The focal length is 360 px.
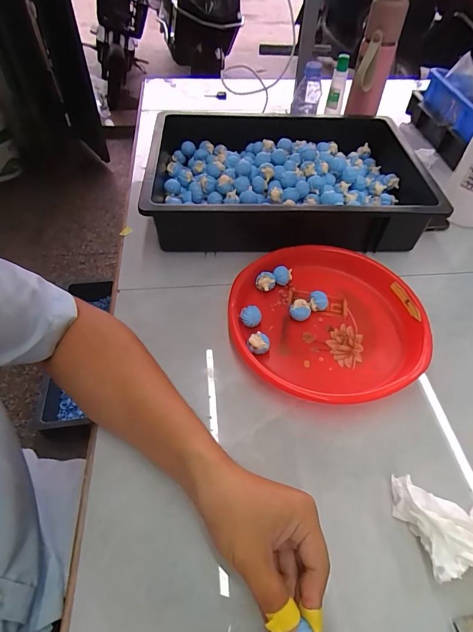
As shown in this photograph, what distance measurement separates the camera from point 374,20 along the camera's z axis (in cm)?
62.7

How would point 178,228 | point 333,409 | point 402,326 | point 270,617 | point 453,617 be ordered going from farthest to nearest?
point 178,228, point 402,326, point 333,409, point 453,617, point 270,617

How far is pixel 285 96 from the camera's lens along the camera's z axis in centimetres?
111.0

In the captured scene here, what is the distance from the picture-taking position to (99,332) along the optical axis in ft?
1.256

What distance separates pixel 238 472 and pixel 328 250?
0.357 meters

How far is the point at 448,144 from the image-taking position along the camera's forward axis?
0.739 metres

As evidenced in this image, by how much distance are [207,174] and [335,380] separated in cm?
39.2

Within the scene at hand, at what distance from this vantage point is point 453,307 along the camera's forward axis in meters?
0.528

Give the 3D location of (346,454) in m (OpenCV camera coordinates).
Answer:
(0.118, 0.149, 0.387)

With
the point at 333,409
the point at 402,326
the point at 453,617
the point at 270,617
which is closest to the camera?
the point at 270,617

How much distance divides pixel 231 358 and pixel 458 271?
396 millimetres

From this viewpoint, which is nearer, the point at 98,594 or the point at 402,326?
the point at 98,594

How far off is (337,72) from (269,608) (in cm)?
93.9

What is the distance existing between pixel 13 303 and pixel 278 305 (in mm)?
317

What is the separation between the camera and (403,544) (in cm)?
33.6

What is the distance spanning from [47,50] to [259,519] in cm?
237.8

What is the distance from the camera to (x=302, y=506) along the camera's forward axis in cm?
28.8

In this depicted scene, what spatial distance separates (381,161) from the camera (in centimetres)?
67.4

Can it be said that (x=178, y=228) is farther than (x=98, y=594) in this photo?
Yes

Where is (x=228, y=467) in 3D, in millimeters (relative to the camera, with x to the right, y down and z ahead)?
(-6, 130, 309)

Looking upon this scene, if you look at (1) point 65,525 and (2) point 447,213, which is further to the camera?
(2) point 447,213

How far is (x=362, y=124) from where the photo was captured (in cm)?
67.3

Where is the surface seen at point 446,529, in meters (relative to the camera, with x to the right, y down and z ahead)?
(0.183, 0.186, 0.313)
